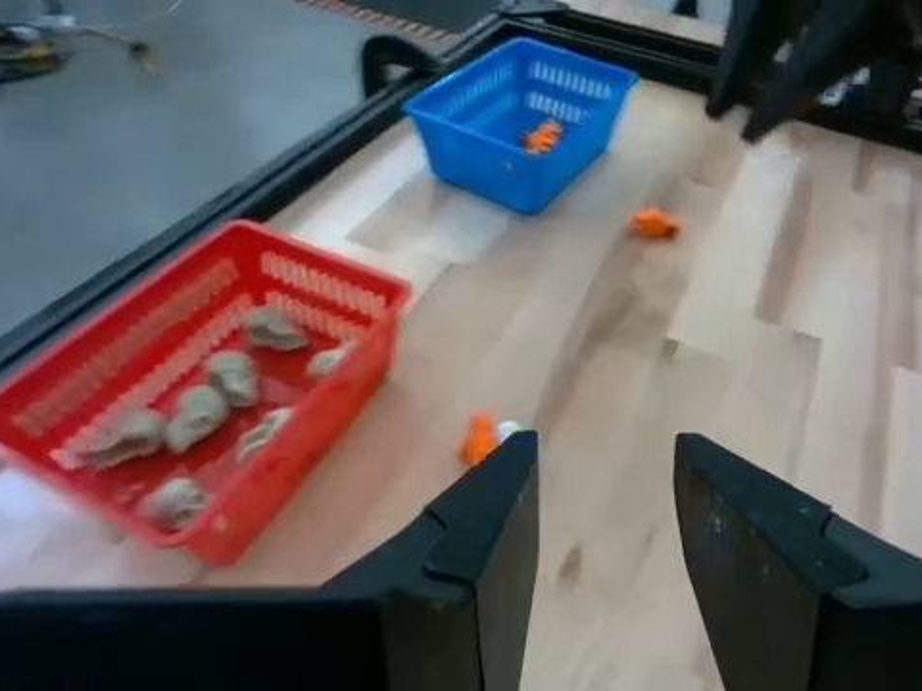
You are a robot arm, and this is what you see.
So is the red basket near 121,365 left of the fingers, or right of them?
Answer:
left
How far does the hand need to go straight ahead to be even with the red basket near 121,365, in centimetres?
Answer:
17.0 centimetres
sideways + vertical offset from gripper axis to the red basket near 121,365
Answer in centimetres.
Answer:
21.1 centimetres left, 4.9 centimetres down
